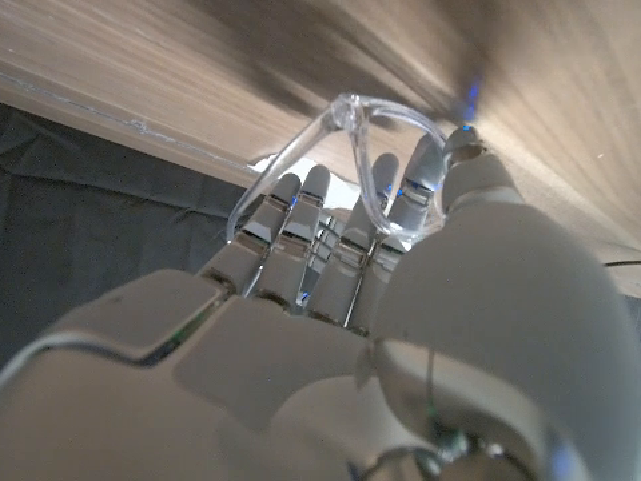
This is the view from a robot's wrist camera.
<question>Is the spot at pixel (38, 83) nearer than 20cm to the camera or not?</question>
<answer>No</answer>
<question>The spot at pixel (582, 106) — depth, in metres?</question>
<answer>0.099</answer>
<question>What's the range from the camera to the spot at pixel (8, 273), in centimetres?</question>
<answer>56.2</answer>
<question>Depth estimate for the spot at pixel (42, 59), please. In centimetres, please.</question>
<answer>23.9</answer>
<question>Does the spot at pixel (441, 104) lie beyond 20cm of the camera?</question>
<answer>No</answer>
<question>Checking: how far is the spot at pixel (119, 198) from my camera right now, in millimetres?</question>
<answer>608</answer>
